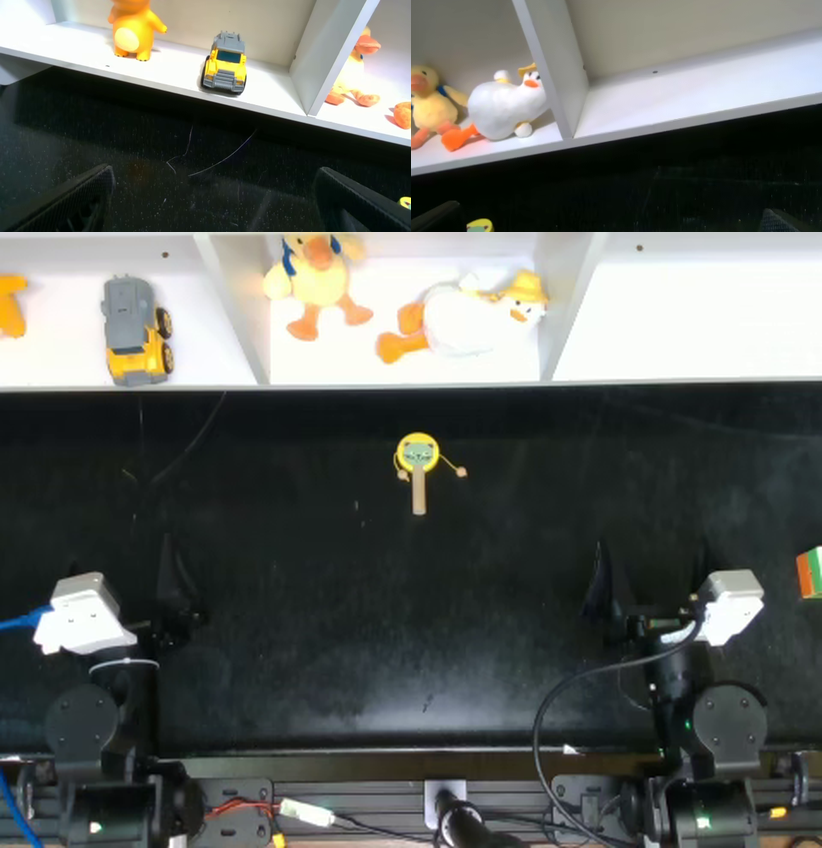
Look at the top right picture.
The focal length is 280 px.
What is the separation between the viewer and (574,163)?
1.402 ft

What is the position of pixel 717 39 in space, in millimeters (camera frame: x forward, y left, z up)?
(477, -166, 126)

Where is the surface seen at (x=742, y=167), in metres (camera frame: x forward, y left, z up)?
(0.345, -0.152, -0.062)

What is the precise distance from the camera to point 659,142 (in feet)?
1.404

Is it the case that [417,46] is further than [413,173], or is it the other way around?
[417,46]

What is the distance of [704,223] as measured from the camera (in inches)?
11.20

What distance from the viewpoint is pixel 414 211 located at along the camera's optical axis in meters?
0.406

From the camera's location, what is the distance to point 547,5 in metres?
0.326

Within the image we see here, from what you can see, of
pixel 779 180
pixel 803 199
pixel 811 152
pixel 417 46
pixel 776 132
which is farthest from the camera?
pixel 417 46

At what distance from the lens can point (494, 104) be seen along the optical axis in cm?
33.0

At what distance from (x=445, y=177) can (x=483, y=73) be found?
0.202m

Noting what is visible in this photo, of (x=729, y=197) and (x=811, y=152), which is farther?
(x=811, y=152)

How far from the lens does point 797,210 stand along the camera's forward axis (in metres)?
0.276

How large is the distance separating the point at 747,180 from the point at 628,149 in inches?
6.73

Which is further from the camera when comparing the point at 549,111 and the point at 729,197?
the point at 549,111

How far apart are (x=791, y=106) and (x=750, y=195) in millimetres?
101

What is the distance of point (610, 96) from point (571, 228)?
0.188 m

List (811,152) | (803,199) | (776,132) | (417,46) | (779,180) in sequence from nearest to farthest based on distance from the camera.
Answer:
(803,199) < (779,180) < (811,152) < (776,132) < (417,46)

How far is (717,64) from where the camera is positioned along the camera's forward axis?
42.6 centimetres

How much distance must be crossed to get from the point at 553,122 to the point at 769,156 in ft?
0.893

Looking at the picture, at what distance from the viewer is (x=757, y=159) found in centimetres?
35.0

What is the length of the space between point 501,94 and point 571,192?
0.515 ft

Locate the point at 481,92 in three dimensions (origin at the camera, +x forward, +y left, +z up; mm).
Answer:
(335, 168, 29)
